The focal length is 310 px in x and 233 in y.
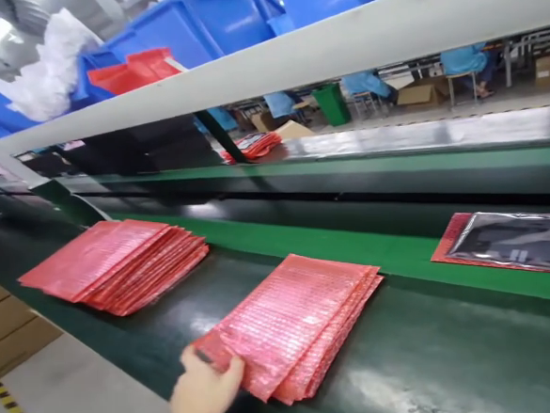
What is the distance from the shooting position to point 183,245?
0.92 meters

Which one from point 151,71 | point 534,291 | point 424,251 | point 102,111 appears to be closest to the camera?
point 534,291

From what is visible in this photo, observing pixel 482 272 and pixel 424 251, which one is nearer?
pixel 482 272

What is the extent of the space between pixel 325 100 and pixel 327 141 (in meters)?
2.67

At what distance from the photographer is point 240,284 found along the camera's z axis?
75.5 centimetres

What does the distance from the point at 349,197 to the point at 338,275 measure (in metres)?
0.48

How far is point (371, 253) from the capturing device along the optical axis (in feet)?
2.02

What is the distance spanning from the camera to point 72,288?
87.2 cm

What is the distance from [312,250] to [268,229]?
0.17 metres

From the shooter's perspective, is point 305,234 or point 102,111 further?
point 305,234

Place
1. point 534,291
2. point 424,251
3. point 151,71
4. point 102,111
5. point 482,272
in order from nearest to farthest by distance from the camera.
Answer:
point 534,291 → point 482,272 → point 424,251 → point 102,111 → point 151,71

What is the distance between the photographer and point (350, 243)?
26.85 inches

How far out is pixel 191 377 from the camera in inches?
16.40

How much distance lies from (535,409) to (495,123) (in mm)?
1061

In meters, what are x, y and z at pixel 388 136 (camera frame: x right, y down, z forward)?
(0.428, -0.358, 1.201)

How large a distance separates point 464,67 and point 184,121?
256.3cm

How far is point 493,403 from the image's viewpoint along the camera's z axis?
26.7cm

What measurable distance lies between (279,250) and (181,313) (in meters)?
0.28

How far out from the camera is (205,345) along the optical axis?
504 mm

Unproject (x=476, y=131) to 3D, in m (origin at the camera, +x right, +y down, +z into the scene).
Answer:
(0.642, -0.336, 0.940)

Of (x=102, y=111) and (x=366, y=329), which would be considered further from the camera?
(x=102, y=111)

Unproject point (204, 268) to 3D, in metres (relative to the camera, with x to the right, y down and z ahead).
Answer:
(-0.174, 0.212, 0.866)

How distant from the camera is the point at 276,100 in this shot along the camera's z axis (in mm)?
3943
